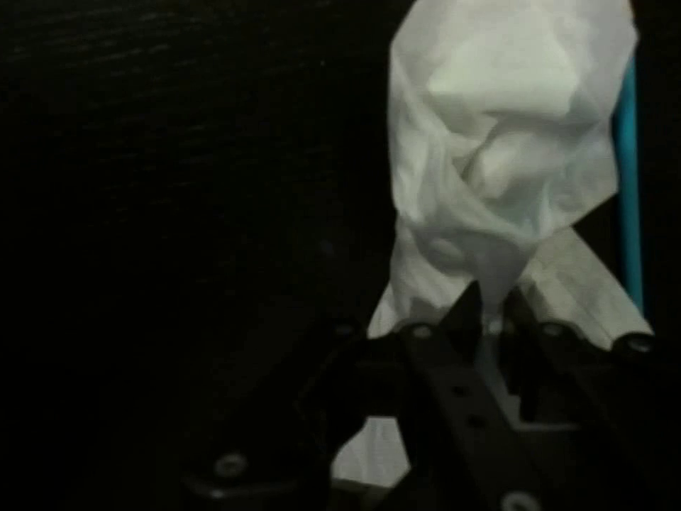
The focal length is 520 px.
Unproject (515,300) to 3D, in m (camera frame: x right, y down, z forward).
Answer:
(0.050, 0.013, 0.144)

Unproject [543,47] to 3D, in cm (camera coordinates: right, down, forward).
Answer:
(4.6, -4.8, 11.5)

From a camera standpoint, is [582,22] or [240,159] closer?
[582,22]

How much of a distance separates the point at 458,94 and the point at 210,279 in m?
0.14

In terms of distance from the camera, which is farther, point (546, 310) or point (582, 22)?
point (546, 310)

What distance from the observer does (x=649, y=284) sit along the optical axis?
22.1 centimetres

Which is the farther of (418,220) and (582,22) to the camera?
(418,220)

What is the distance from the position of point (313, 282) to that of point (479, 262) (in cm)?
9.0

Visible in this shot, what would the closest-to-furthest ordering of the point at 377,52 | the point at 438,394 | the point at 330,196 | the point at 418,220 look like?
the point at 438,394 → the point at 418,220 → the point at 377,52 → the point at 330,196

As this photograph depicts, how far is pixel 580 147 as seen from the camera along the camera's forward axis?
0.433 feet

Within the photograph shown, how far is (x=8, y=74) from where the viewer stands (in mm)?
185

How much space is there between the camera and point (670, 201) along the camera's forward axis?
8.00 inches

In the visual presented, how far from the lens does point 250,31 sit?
6.97 inches

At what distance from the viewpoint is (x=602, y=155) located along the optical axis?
13.6cm

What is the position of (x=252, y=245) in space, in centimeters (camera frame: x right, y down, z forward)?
(-3.5, -0.4, 21.3)

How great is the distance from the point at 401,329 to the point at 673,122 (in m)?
0.15

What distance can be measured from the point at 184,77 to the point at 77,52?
3.4 cm

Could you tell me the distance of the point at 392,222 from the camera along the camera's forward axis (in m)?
0.21

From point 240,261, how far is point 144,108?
0.07 metres

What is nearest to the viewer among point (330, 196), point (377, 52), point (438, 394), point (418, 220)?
point (438, 394)

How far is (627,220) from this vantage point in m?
0.20

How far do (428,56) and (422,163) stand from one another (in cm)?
2.6

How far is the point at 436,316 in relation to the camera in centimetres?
16.0
